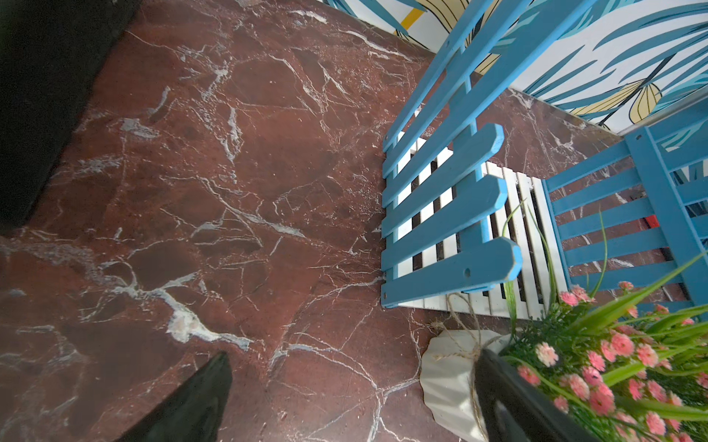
| farthest of the spot at x=83, y=313 and the spot at x=329, y=98 | spot at x=329, y=98 |
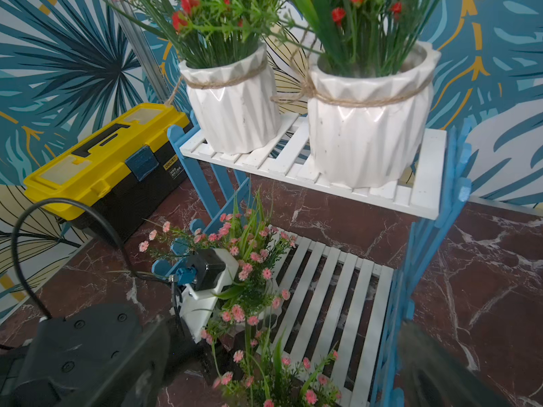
| farthest of the spot at x=202, y=183 and the spot at x=52, y=143 | spot at x=52, y=143 |
